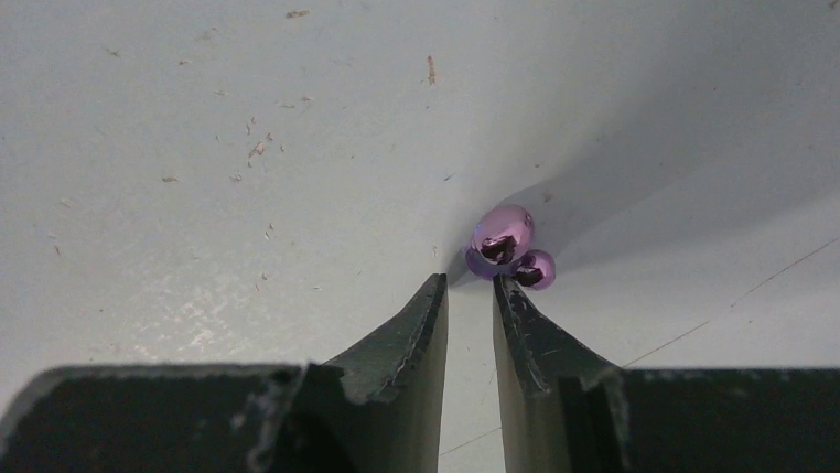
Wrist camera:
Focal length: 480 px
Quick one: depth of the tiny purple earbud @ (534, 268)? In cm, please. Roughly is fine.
Approximately 15 centimetres.

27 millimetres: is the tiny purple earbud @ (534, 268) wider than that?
No.

